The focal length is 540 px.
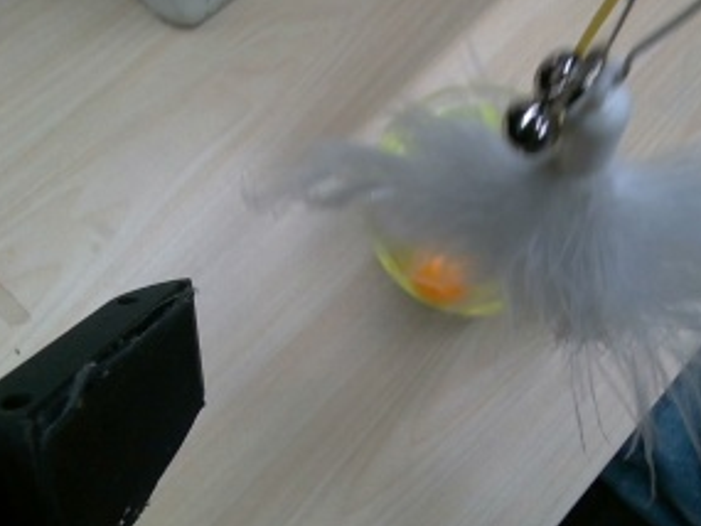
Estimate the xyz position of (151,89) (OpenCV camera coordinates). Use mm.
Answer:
(-95, -84, 272)

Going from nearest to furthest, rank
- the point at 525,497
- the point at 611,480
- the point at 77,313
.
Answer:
the point at 525,497 < the point at 77,313 < the point at 611,480

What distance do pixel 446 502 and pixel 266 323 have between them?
110mm

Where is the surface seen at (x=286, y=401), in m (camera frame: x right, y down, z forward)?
(-0.027, 0.060, 0.235)

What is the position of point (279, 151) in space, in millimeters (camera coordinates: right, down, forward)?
(-33, -53, 260)

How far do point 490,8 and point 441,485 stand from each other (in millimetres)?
233

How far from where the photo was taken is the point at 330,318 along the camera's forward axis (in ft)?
0.79

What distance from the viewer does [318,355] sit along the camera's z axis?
9.37 inches

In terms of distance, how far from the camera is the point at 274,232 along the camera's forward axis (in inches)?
9.91

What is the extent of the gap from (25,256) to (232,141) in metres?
0.11

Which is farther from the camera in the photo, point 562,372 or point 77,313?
point 77,313

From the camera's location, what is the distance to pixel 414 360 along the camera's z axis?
23.4cm

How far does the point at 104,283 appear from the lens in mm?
253

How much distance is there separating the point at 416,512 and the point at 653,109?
0.22 m

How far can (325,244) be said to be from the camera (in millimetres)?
249

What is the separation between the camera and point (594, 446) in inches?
8.67

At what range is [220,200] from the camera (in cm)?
25.7

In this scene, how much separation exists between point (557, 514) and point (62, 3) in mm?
338

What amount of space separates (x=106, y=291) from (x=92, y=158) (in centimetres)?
6.5

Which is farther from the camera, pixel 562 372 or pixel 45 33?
pixel 45 33

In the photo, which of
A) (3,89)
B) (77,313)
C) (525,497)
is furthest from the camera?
(3,89)

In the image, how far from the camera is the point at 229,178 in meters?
0.26
